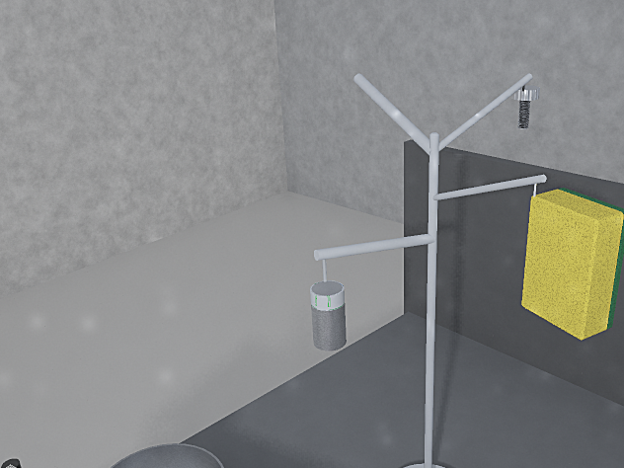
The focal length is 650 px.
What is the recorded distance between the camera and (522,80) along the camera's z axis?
671 mm

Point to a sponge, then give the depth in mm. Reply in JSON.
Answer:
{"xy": [574, 261], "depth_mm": 514}

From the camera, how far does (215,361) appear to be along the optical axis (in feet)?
7.841

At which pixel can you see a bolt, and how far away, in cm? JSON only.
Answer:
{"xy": [524, 103], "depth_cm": 69.2}

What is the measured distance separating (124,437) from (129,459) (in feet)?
4.078

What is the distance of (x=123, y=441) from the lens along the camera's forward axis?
2.020 m

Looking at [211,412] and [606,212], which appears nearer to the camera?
[606,212]

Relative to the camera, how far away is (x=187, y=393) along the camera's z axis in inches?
87.62

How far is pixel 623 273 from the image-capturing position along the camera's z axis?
0.917 meters

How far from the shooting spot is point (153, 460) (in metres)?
0.896

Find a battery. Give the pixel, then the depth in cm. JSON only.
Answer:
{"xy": [328, 315], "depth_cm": 62.2}

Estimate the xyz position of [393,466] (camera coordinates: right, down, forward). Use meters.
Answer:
(0.112, 0.320, 0.896)

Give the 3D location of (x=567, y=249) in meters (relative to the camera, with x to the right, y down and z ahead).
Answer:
(0.204, 0.012, 0.518)

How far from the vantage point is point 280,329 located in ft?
8.436

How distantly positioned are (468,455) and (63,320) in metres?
2.216

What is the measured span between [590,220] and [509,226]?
0.557 m

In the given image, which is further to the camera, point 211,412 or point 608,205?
point 211,412

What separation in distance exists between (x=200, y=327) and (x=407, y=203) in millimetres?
1614

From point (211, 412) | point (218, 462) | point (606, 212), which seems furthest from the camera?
point (211, 412)

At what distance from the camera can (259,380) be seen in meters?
2.268
